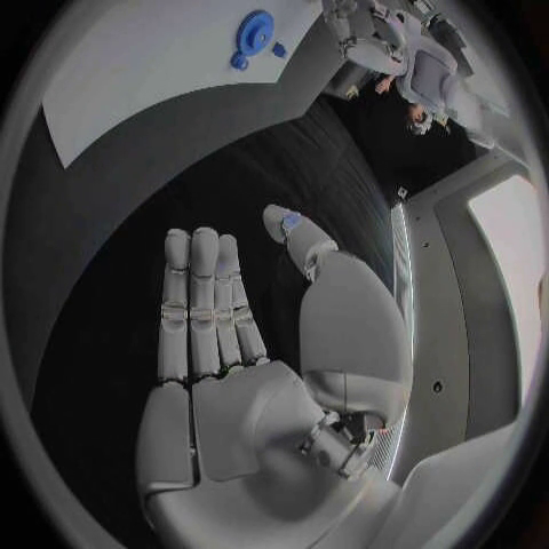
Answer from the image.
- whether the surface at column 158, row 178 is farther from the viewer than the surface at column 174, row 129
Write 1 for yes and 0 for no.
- 1
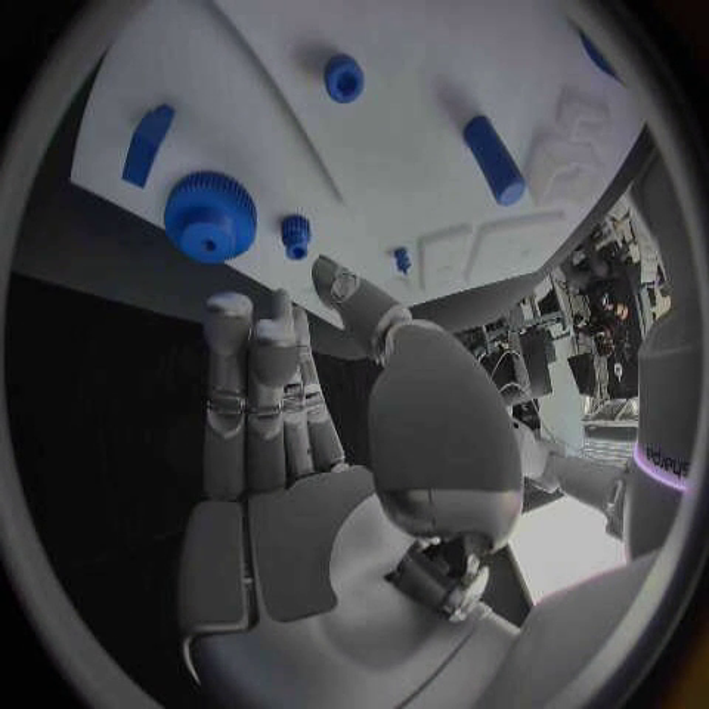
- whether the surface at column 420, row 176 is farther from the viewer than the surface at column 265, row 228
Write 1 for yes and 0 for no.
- 0
